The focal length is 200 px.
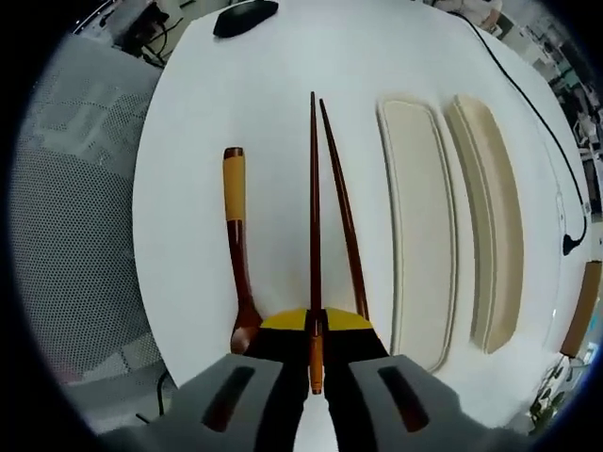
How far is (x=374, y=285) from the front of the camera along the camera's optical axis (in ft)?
0.430

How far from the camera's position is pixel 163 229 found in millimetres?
139

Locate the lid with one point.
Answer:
[488,217]

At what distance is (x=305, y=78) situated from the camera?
0.148 meters

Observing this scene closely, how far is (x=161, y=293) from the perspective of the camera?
0.440 ft

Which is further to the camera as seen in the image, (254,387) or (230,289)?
(230,289)

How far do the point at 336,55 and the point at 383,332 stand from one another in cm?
26.2

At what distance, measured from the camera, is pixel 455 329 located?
12.5cm

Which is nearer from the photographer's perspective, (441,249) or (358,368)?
(358,368)

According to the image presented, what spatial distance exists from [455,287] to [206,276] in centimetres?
20.3

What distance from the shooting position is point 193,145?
0.476ft

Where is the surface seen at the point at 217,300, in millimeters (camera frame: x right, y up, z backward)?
(-72, -61, -133)

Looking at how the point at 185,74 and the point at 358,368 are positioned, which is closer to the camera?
the point at 358,368

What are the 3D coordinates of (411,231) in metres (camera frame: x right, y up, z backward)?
(0.075, -0.007, -0.133)

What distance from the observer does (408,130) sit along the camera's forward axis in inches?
5.53

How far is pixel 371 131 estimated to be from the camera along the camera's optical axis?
14.1cm

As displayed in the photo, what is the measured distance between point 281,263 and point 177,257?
90 millimetres

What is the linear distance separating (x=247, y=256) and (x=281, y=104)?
4.96 inches
